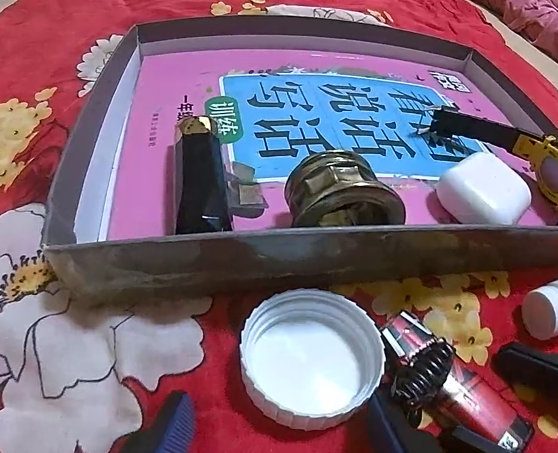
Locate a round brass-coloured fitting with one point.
(x=344, y=189)

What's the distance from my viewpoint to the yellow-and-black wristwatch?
Approx. 185 mm.

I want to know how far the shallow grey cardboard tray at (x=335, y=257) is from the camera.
Approx. 131 mm.

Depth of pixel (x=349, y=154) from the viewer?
Approx. 136 mm.

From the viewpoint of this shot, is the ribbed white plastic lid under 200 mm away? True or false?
True.

